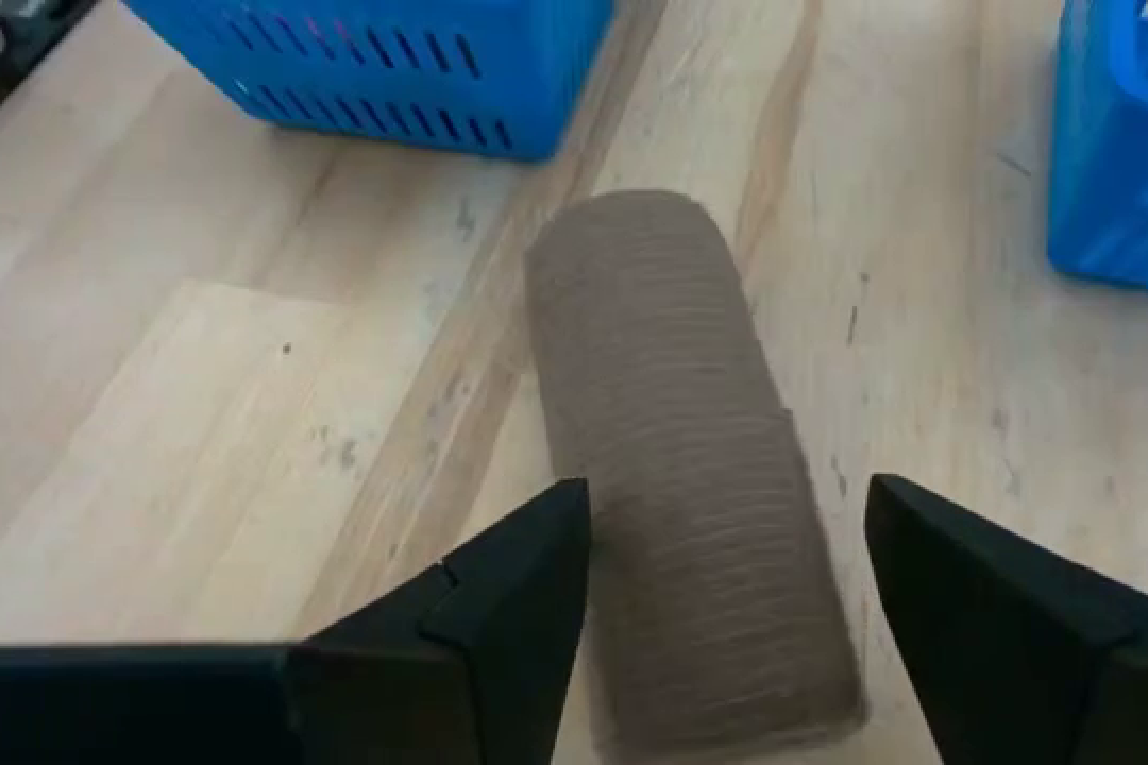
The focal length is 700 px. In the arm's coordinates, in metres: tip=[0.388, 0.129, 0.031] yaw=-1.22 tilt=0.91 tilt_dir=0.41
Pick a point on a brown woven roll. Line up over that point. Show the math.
Brown woven roll: pixel (726, 659)
Where the gripper would land: (724, 504)
Offset right in the picture ~ -0.001 m
Offset up in the picture ~ -0.022 m
Picture right, in the arm's axes = (cos(yaw), sin(yaw)) = (cos(-1.22), sin(-1.22)) = (0.344, -0.939)
Picture up, in the arm's axes = (-sin(yaw), cos(yaw)) = (0.939, 0.344)
Move = offset right * picture right + offset up * picture up = -0.001 * (0.344, -0.939) + (-0.022) * (0.939, 0.344) = (-0.021, -0.007) m
Goal = tip + move = (0.388, 0.129) + (-0.021, -0.007) = (0.367, 0.122) m
Length of the move = sqrt((-0.021)**2 + (-0.007)**2) = 0.022 m
Lined up to begin with (within 0.02 m)? 0.022 >= 0.02, so no
